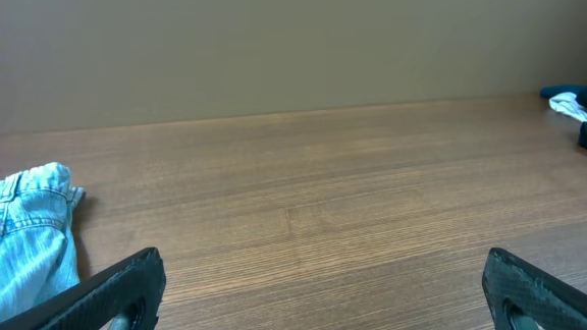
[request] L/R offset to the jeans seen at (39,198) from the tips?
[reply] Left 10.8 inches
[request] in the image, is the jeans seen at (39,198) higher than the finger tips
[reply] Yep
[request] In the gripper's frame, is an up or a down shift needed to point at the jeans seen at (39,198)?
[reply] Down
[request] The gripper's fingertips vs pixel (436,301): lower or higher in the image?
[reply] Higher
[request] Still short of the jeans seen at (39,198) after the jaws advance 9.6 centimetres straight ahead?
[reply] Yep
